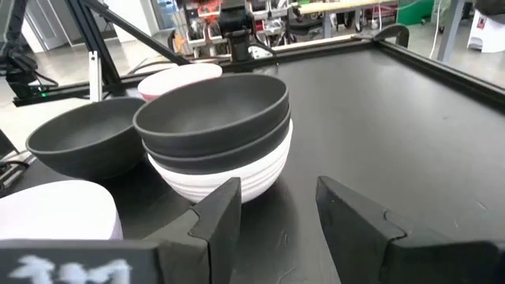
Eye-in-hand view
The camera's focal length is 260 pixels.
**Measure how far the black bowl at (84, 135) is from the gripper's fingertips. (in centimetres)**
38.9

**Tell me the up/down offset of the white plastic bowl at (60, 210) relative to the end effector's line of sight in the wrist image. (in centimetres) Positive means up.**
-8.6

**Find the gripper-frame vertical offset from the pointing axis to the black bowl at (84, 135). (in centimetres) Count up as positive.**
-6.9

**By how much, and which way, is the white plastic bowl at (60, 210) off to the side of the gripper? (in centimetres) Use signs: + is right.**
-19.2

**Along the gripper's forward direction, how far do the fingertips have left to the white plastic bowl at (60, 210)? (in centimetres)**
10.3

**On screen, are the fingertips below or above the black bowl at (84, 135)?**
below

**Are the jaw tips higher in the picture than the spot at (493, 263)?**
yes

